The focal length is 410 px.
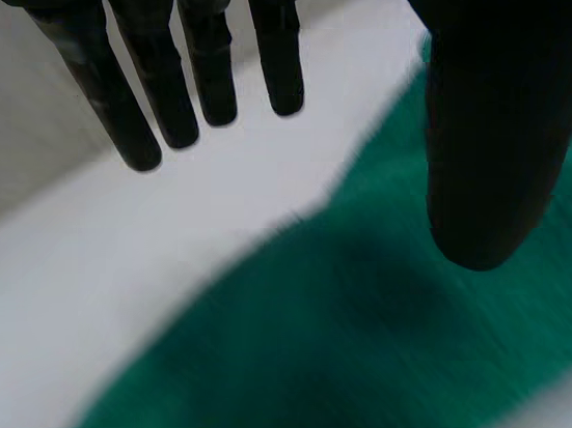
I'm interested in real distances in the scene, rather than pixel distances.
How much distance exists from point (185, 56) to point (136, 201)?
34.0 centimetres

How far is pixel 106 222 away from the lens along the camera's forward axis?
40.2cm

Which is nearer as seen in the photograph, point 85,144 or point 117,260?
point 117,260

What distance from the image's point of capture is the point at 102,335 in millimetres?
263

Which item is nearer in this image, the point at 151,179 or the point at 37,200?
the point at 151,179

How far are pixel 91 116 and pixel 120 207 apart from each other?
24.5cm

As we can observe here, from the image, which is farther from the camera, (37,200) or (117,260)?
(37,200)

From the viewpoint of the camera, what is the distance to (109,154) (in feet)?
1.988

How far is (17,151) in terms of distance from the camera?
0.538m

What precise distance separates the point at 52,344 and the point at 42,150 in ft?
1.247

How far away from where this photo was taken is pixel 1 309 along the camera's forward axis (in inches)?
13.40

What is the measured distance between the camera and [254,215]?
1.092 feet

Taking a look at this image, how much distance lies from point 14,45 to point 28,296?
359mm

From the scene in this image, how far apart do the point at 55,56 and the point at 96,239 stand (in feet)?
1.040

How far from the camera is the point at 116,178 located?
0.498 metres

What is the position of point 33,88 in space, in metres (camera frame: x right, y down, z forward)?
(-0.338, -0.168, 0.535)

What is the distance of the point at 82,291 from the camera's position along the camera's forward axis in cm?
31.4

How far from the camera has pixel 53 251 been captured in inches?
15.60

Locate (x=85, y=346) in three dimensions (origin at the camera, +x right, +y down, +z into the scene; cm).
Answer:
(-13.0, 8.6, 26.0)

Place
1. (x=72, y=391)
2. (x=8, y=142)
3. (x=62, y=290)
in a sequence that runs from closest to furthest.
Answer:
(x=72, y=391), (x=62, y=290), (x=8, y=142)

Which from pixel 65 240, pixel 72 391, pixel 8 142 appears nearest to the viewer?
pixel 72 391

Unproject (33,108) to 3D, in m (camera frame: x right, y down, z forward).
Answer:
(-0.341, -0.143, 0.540)

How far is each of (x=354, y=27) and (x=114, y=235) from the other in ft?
1.761
